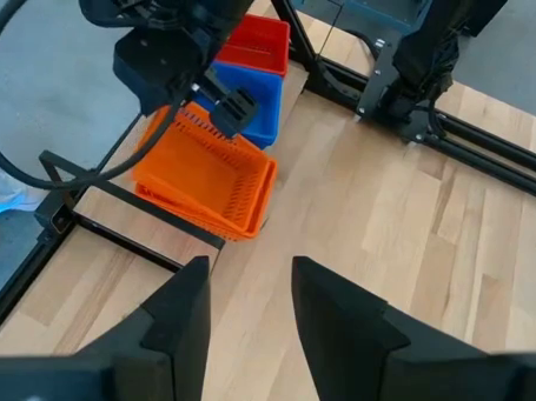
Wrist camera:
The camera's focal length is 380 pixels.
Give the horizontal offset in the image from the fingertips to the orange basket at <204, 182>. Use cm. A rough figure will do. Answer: 3 to the left
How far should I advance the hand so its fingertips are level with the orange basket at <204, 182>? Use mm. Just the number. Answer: 393
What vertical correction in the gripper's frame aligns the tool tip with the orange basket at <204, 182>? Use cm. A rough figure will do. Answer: 9 down
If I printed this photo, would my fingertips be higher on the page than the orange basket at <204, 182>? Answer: no
